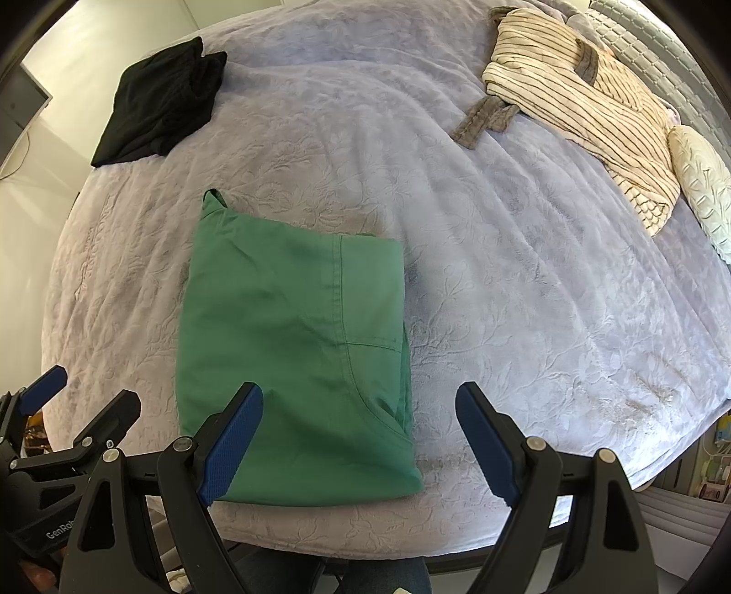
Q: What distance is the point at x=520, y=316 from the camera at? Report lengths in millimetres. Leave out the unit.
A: 298
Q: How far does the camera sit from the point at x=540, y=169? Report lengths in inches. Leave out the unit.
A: 13.9
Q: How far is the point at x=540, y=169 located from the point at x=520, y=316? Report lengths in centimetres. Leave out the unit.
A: 27.0
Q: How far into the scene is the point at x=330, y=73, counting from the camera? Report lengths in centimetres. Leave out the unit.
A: 44.4
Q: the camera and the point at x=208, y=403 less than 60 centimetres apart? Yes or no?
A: yes
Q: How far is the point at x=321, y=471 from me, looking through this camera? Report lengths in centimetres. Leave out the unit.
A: 23.5
